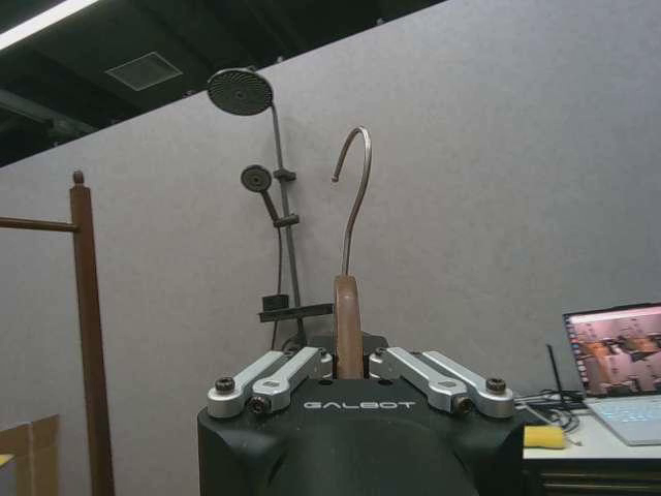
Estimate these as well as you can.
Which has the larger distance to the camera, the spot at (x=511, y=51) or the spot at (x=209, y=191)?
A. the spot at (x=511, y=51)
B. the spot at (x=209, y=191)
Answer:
B
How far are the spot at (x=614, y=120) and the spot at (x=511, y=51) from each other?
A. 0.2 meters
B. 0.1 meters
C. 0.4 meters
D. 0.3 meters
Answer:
C
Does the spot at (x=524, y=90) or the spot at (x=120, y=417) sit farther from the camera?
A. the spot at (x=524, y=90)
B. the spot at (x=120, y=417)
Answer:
B
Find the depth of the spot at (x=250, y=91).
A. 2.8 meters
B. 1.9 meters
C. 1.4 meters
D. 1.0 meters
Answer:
C
